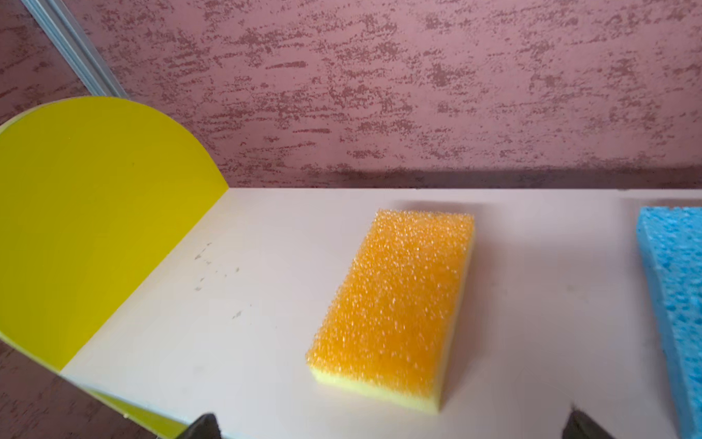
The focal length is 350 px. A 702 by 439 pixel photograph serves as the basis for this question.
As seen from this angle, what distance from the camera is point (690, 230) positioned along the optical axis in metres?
0.169

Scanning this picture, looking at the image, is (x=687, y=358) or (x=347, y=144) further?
(x=347, y=144)

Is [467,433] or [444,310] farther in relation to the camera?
[444,310]

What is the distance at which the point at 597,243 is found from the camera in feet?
0.654

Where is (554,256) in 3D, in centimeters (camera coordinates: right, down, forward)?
(12.6, 2.1, 20.3)

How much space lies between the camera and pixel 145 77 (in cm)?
60.0

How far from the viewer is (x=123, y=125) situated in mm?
299

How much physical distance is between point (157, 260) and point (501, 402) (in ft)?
0.972

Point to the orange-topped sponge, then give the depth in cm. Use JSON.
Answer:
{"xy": [395, 306], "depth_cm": 18.9}

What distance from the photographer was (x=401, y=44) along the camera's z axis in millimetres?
389

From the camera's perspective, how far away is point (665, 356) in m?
0.142

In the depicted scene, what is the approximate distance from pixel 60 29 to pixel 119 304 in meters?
0.486

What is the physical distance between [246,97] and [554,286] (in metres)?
0.481

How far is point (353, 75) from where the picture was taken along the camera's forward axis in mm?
438

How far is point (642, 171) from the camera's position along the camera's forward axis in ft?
1.195

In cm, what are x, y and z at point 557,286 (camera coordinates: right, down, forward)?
(11.9, 3.6, 18.8)

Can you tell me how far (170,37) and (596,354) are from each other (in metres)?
0.599

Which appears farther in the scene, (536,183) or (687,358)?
(536,183)
